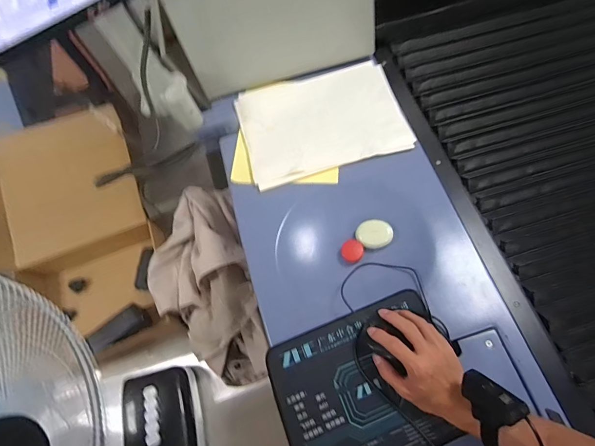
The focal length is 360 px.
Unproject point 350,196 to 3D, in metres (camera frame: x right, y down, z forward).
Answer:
(0.100, -0.049, 0.652)

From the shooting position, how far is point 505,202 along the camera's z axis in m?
0.60

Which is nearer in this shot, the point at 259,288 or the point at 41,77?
the point at 259,288

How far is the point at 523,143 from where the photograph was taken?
0.65 meters

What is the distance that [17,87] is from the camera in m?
0.98

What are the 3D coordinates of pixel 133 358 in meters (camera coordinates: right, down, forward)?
(-0.366, 0.306, 0.848)

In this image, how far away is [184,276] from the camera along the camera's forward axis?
0.80 meters

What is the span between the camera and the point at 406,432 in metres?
0.47

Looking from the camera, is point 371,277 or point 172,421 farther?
point 172,421

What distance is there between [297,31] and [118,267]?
2.347ft

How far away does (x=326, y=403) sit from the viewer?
503 millimetres

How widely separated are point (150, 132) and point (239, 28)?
0.64m

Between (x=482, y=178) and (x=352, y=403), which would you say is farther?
(x=482, y=178)

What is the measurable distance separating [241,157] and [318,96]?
0.20 metres

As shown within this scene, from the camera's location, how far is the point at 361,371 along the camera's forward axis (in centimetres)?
51.1

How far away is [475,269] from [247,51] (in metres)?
0.60

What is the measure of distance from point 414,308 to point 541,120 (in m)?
0.48

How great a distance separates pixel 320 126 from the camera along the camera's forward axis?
701mm

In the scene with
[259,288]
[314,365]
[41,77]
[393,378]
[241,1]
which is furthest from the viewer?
[41,77]

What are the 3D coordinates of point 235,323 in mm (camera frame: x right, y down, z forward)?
(-122, 201, 733)

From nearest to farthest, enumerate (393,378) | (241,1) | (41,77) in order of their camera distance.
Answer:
(393,378), (241,1), (41,77)

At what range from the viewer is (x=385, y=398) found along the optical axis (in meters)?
0.49

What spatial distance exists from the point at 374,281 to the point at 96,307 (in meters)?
0.72
